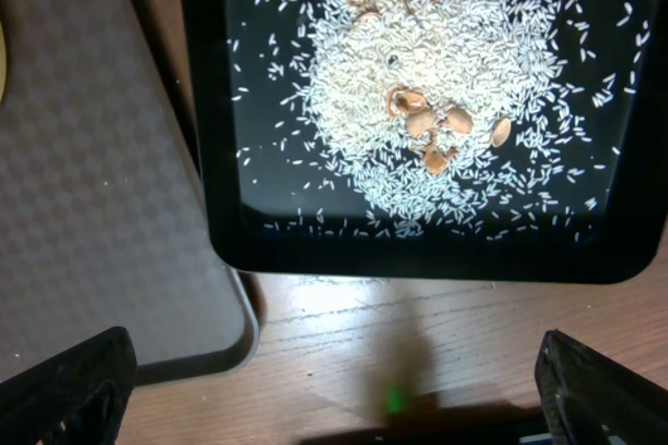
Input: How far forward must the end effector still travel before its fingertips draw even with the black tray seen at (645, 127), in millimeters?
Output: approx. 172 mm
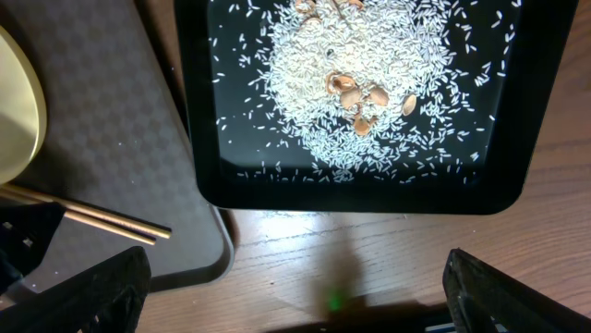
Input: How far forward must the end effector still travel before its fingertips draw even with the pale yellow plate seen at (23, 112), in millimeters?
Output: approx. 204 mm
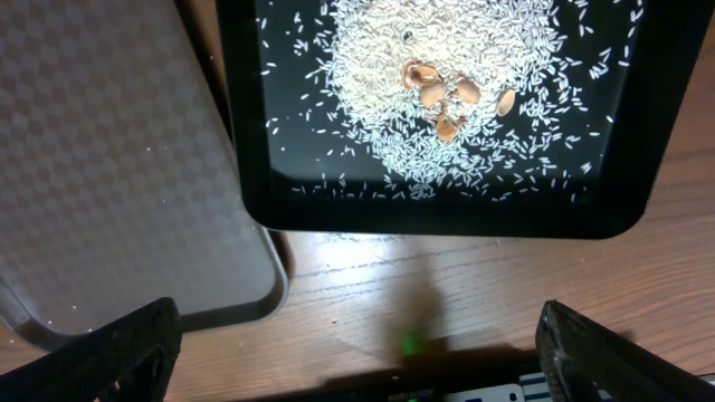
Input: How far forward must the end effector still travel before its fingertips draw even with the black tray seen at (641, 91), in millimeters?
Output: approx. 171 mm
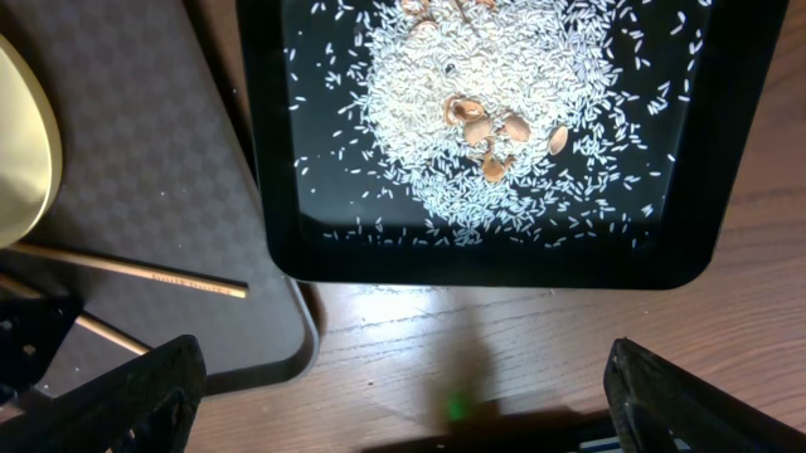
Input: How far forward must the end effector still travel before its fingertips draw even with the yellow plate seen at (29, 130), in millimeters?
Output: approx. 205 mm
